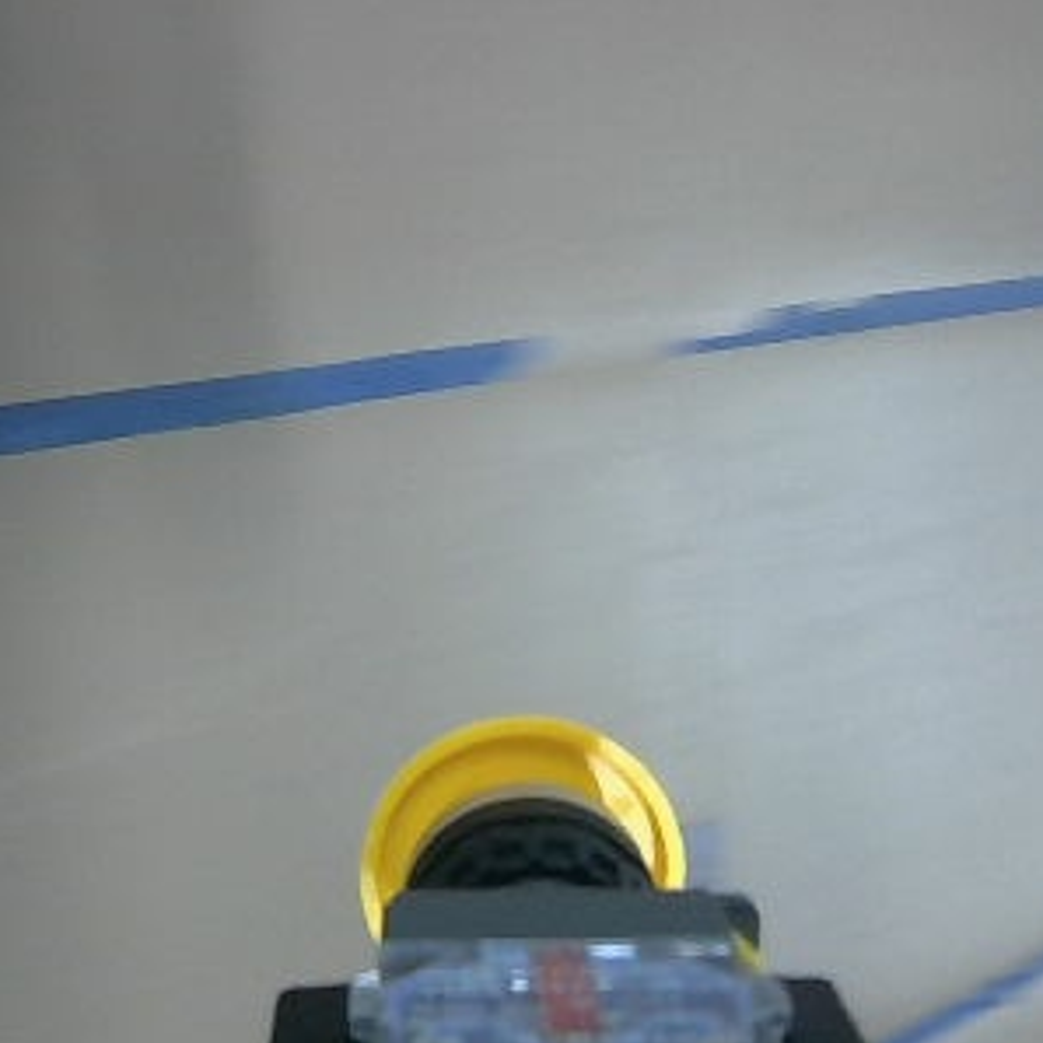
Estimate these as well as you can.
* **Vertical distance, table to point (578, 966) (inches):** 7.2
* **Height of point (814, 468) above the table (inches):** 0.0
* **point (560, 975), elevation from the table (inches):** 7.3
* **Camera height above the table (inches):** 11.6
